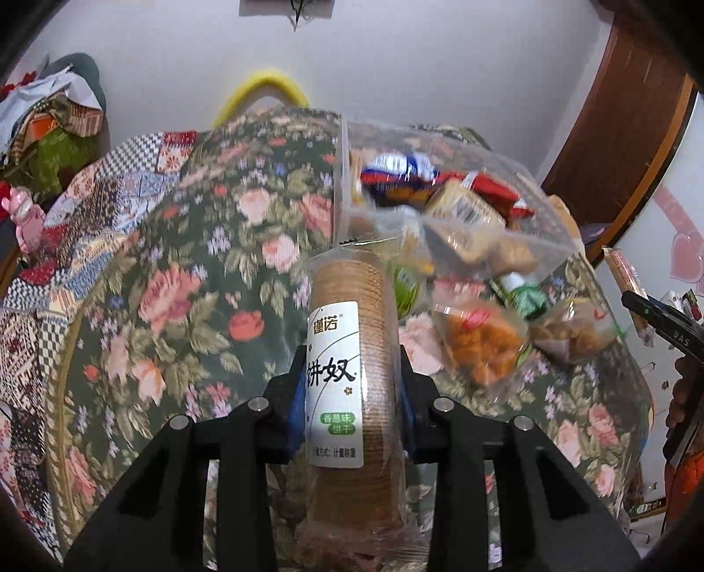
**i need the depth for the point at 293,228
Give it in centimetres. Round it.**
24cm.

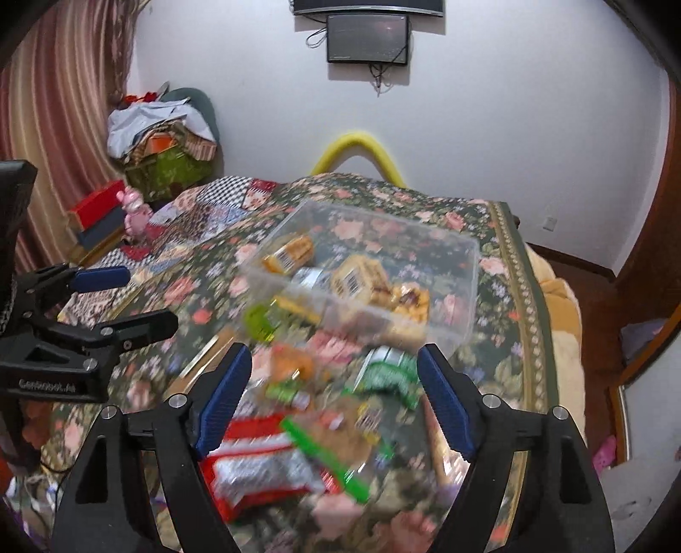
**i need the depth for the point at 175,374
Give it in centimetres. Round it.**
27cm.

